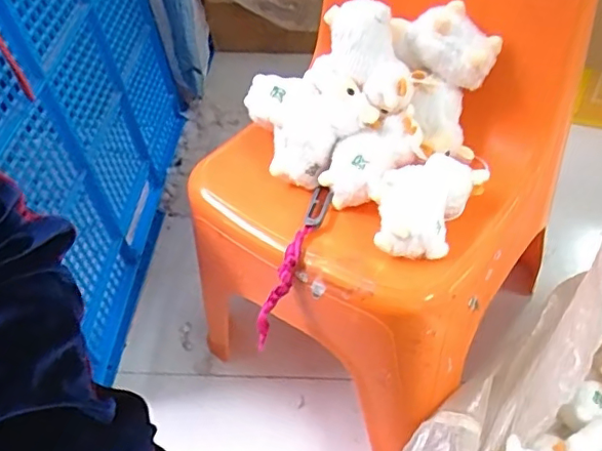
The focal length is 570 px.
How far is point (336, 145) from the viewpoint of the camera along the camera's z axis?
0.595m

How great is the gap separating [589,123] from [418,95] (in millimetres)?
614

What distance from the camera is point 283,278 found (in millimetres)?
549

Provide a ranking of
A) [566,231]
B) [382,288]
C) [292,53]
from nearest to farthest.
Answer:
[382,288]
[566,231]
[292,53]

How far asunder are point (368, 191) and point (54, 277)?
0.311m

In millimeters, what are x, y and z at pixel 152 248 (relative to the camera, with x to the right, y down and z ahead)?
(-249, 39, 983)

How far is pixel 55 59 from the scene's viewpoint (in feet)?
2.395

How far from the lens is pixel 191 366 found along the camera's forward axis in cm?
84.8

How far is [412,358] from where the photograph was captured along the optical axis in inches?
21.75

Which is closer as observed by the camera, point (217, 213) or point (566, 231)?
point (217, 213)

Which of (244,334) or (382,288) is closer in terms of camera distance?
(382,288)

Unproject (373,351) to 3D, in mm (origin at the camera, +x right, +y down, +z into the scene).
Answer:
(72, 124, 564)

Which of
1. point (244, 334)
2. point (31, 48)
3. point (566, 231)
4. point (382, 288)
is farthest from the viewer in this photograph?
point (566, 231)

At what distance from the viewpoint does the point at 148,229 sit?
98.8 centimetres

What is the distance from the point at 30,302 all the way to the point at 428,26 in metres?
0.450

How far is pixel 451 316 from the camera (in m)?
0.529

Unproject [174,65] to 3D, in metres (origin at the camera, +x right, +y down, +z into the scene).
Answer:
(-0.230, -0.293, 1.068)

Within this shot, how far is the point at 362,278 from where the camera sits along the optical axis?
526mm

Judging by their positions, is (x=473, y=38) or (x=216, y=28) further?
(x=216, y=28)

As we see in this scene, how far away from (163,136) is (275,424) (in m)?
0.560

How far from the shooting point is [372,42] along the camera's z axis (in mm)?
581

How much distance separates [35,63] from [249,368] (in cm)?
47.7

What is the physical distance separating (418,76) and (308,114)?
0.125 m
